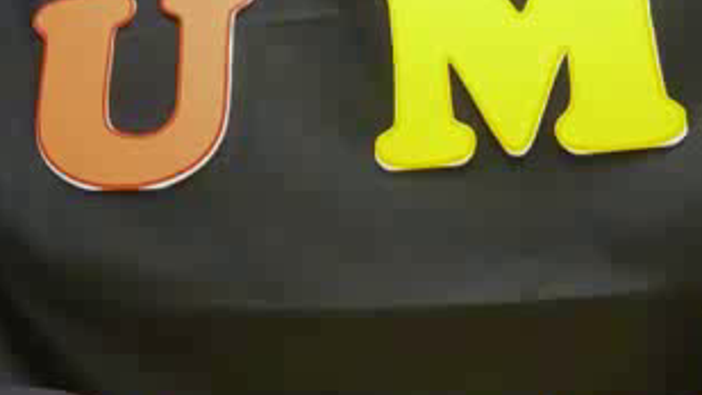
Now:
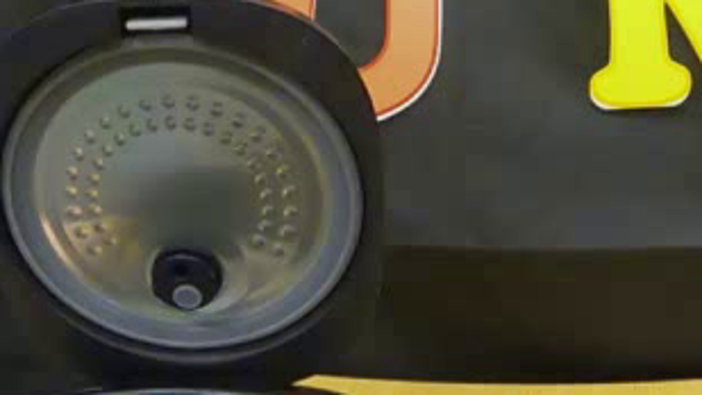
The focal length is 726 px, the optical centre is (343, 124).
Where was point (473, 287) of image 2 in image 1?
[260, 348]
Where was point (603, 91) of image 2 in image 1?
[387, 153]
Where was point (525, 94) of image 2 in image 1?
[310, 156]
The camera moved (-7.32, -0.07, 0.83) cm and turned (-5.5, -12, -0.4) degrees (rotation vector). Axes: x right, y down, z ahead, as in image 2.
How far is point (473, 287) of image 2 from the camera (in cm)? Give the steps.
In image 1: (260, 348)
Lens distortion: too large to triangulate
Depth by eye: about 77.3 cm
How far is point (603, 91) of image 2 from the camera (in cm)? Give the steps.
In image 1: (387, 153)
Lens distortion: too large to triangulate
Depth by eye: about 73.6 cm
